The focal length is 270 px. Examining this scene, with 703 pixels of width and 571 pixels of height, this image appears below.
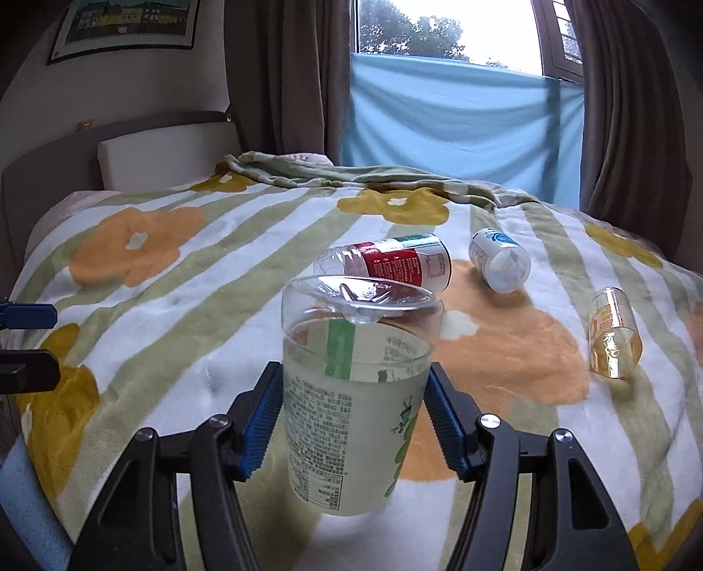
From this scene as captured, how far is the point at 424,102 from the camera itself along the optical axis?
0.87 metres

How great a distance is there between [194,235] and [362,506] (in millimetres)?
507

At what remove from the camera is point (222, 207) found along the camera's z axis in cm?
51.9

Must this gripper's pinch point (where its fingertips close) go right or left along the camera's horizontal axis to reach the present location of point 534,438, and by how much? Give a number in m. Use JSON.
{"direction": "right", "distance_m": 0.060}

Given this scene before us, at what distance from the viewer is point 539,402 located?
15.2 centimetres

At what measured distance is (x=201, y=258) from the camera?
14.87 inches

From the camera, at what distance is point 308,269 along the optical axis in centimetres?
33.9

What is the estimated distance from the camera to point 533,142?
0.78 meters

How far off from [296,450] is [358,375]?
0.157 feet

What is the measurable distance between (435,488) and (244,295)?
0.855 ft

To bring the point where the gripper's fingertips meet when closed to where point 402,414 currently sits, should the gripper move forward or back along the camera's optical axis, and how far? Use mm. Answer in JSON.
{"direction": "back", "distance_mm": 39}

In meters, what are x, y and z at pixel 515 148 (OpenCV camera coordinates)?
(0.675, -0.625, 0.829)

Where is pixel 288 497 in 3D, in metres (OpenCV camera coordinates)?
(-0.034, 0.107, 0.116)

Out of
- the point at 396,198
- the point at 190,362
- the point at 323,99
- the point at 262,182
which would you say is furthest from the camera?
the point at 323,99

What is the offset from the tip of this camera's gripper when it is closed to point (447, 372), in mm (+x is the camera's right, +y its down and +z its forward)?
(71, 18, 60)

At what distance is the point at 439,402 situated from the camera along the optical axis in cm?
8.8

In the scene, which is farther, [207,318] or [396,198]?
[396,198]

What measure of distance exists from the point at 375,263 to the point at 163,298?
0.26m

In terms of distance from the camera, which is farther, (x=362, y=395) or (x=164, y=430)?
(x=164, y=430)

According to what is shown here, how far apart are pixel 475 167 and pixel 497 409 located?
1081mm

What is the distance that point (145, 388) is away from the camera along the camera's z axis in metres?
0.17

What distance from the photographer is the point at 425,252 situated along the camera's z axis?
0.24 meters

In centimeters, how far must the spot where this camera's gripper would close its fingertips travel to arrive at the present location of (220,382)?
11.5

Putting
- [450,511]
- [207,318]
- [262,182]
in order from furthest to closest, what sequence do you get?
1. [262,182]
2. [207,318]
3. [450,511]

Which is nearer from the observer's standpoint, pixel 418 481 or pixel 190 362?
pixel 418 481

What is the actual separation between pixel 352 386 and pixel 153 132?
1082mm

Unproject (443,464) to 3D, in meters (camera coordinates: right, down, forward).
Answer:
(0.054, 0.096, 0.130)
